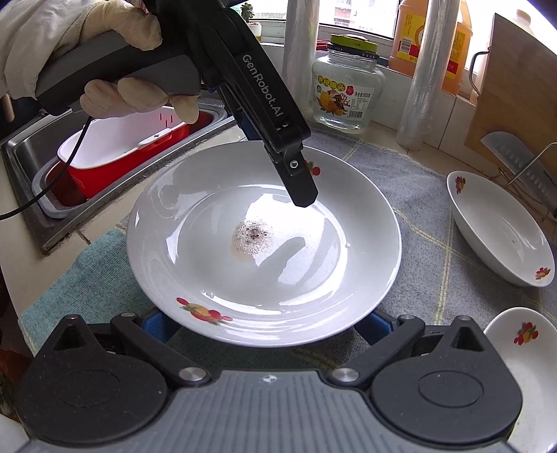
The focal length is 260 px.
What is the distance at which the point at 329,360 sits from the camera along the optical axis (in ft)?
0.45

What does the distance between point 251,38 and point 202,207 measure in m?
0.12

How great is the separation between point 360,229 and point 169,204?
5.14 inches

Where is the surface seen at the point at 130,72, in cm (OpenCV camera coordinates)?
(-8.7, -10.5, 12.0)

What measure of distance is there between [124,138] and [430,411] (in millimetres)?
529

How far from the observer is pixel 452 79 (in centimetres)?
29.0

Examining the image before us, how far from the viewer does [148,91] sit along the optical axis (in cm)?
13.0

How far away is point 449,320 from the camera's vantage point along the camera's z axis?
0.512 feet

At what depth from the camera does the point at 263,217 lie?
18.5 centimetres

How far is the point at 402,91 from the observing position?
0.35m

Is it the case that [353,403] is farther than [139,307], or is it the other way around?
[139,307]

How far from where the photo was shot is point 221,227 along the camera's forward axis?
0.18 m

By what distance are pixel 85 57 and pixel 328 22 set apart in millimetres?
571

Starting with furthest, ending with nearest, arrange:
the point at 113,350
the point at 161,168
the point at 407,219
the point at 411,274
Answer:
the point at 161,168 → the point at 407,219 → the point at 411,274 → the point at 113,350

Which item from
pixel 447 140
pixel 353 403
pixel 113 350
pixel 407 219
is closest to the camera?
pixel 353 403

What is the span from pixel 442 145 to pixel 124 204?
49.3cm

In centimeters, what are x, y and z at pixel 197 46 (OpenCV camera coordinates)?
(-4.3, -11.4, 11.8)

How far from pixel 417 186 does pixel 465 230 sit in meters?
0.09

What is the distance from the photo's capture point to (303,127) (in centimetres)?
10.9

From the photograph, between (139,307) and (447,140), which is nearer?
(139,307)

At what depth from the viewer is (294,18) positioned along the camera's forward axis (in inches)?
11.66

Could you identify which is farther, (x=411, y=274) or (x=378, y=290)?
(x=411, y=274)

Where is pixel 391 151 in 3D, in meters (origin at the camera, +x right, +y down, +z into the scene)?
(0.169, -0.123, 0.318)
